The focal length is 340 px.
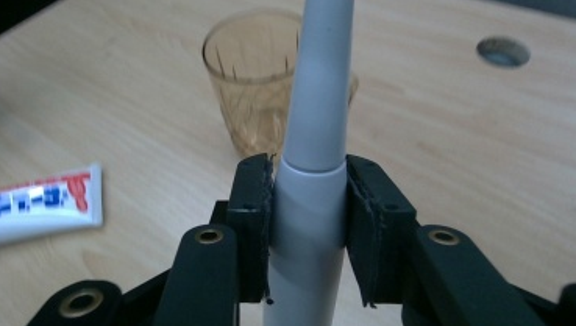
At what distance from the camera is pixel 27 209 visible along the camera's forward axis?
9.87 inches

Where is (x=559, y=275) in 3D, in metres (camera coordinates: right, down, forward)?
(0.179, 0.074, 0.229)

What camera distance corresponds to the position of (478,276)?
0.06m

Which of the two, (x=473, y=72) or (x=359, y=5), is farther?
(x=359, y=5)

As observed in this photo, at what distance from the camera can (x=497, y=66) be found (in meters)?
0.34

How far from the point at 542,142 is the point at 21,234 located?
42.3 cm

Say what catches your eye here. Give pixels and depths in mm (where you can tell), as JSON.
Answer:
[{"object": "grey-white electric toothbrush", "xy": [317, 114], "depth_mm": 79}, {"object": "amber glass mug", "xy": [258, 83]}, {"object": "white toothpaste tube", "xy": [19, 206], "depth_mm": 252}]

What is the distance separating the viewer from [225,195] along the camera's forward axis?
277mm

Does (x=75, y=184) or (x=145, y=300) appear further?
(x=75, y=184)

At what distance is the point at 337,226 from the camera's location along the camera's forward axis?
0.09m

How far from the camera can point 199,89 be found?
0.35 m

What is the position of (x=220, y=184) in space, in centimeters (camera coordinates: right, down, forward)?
(-5.7, 1.8, 28.3)

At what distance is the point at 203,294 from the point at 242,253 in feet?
0.07

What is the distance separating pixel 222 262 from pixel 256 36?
0.23m

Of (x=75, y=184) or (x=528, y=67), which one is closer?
(x=75, y=184)

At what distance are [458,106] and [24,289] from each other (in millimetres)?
386

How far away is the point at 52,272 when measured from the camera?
0.25 m

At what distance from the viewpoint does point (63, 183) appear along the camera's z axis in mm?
270
